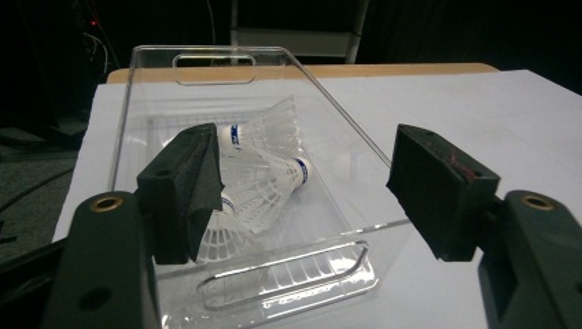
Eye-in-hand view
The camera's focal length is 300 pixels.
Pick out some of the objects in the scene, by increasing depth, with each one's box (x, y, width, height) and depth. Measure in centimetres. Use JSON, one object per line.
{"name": "clear plastic bin", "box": [110, 47, 302, 281], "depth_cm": 14.3}
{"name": "white shuttlecock", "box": [220, 147, 93, 86], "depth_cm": 23.0}
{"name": "white shuttlecock", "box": [218, 97, 85, 61], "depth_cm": 26.8}

